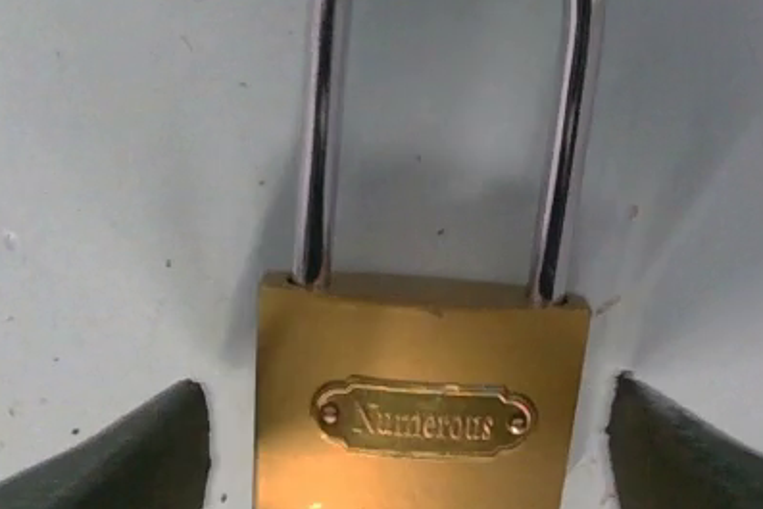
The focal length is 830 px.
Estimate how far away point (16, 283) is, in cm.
15.3
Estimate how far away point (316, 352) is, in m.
0.140
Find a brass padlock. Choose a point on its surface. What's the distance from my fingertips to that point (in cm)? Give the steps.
Where the fingertips would meet: pixel (409, 396), depth: about 14.9 cm
Brass padlock: pixel (419, 369), depth: about 14.0 cm
Forward = object depth - fingertip depth = 14.0 - 14.9 = -0.9 cm
Right of the fingertips: about 0.2 cm
Down from the fingertips: about -0.5 cm
Straight-line distance = sqrt(forward^2 + right^2 + down^2) = sqrt((-0.9)^2 + 0.2^2 + (-0.5)^2) = 1.0 cm
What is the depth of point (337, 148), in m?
0.144
